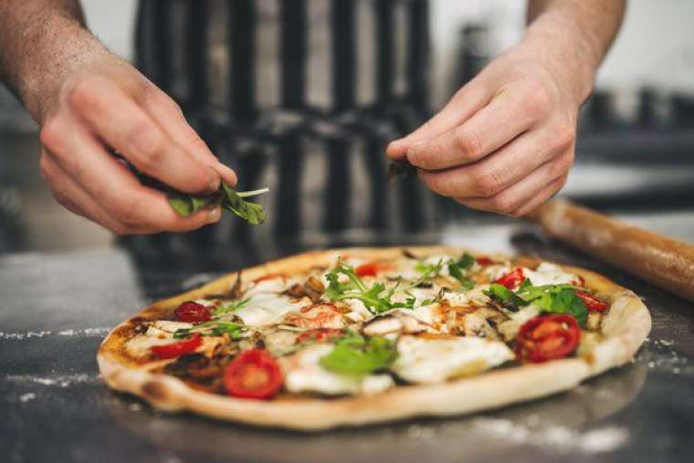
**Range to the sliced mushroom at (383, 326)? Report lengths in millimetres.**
Approximately 538 mm.

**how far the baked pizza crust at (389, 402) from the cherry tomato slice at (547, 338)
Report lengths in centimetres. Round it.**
Approximately 10 cm.

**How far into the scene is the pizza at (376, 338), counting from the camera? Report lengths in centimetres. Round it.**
Approximately 52 cm.

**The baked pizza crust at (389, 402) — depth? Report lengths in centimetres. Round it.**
Approximately 46 cm.

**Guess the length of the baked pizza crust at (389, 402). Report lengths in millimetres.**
Approximately 255 mm.

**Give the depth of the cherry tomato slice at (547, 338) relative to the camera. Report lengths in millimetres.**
Approximately 514 mm.

